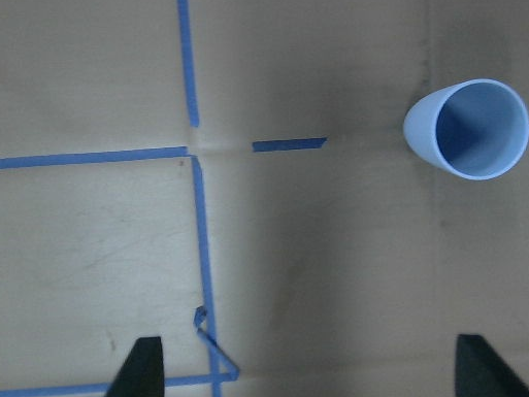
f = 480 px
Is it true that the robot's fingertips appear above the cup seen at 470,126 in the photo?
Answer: No.
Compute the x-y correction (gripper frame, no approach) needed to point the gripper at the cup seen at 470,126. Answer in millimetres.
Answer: Move 172 mm to the right and 67 mm up.
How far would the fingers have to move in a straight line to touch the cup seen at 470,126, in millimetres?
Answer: 349 mm in a straight line.
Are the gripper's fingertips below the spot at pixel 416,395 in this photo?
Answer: No.
